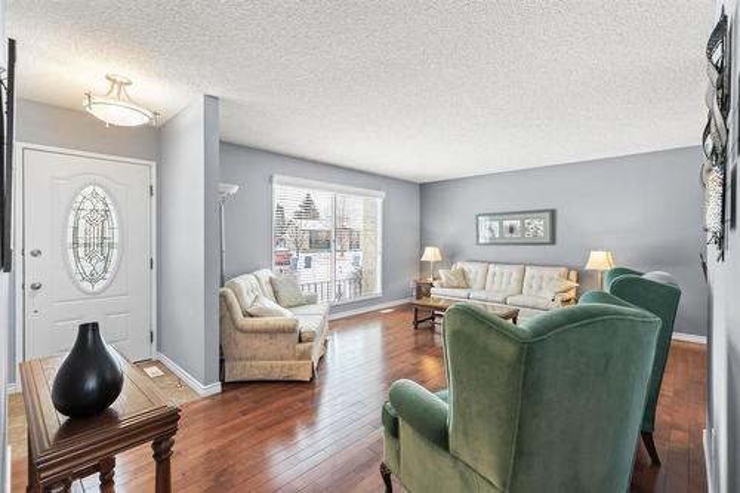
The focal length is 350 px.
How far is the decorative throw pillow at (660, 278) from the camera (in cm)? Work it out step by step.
Endpoints: (643, 275), (677, 284)
Physical size ≈ 20.9 cm
Size in the image = √((677 − 643)² + (284 − 275)²) = 35 px
Depth = focal length × physical size / size in the image = 350 × 20.9 / 35 = 209.0 cm
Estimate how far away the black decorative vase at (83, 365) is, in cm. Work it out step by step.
Endpoints: (87, 322), (87, 417)
Physical size ≈ 32.4 cm
Size in the image = 417 − 322 = 95 px
Depth = focal length × physical size / size in the image = 350 × 32.4 / 95 = 119.4 cm
